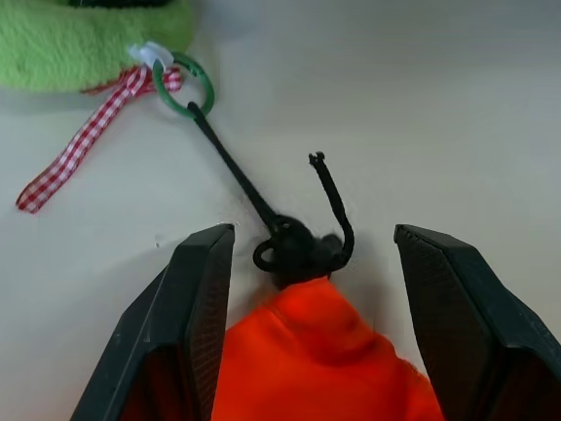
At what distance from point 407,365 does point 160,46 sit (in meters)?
0.119

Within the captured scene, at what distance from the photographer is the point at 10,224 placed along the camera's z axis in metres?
0.106

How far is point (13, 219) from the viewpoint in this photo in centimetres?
10.7

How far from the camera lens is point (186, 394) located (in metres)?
0.064

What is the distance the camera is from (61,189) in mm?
113

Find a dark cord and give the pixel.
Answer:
(242,175)

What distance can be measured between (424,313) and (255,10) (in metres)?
0.134

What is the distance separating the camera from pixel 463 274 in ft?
0.232

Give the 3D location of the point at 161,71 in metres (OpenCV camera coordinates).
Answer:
(-0.038, -0.045, 0.124)

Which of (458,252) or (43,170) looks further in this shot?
(43,170)

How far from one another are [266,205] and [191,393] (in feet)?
0.197

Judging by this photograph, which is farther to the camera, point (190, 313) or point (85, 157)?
point (85, 157)

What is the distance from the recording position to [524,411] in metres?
0.061

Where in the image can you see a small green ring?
(183, 82)

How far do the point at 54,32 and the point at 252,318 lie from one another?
0.098 meters

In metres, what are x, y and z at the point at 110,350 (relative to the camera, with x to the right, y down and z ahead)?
(-0.027, 0.022, 0.060)

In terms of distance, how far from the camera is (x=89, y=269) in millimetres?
104

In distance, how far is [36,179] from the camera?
0.112 metres
